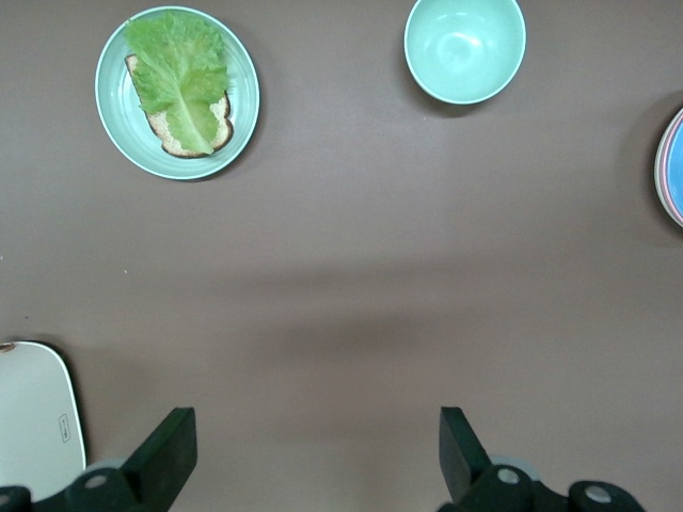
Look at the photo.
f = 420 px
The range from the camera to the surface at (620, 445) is 59.5 cm.
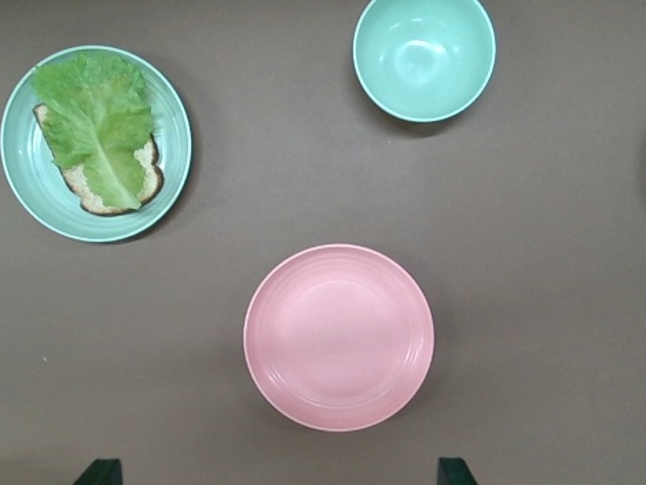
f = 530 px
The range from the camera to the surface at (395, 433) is 58.0 cm.
